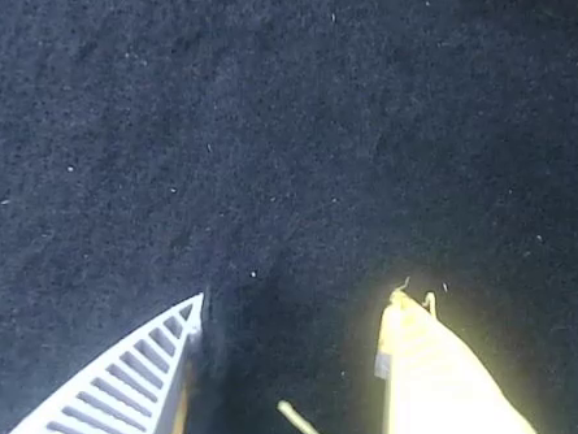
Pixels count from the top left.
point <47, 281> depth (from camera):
15.8 centimetres
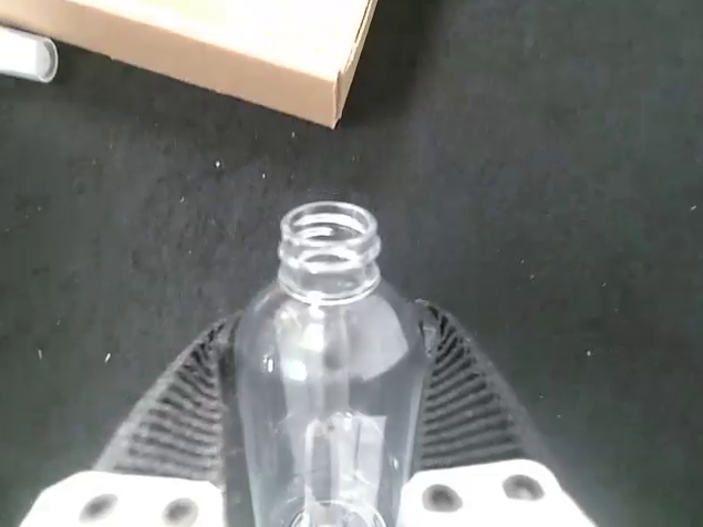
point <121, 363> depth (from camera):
21.0 centimetres
